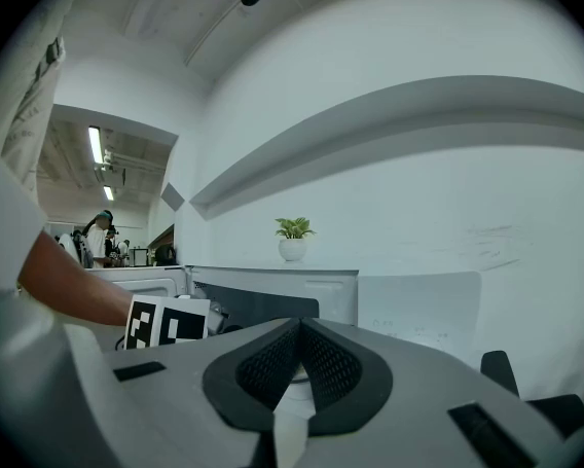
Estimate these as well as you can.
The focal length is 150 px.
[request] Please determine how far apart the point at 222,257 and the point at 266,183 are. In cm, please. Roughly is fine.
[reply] Roughly 61 centimeters.
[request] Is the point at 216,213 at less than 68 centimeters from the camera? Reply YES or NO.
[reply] NO
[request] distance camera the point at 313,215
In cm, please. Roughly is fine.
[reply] Its depth is about 62 centimeters.
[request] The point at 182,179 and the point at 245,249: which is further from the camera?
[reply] It's the point at 182,179.
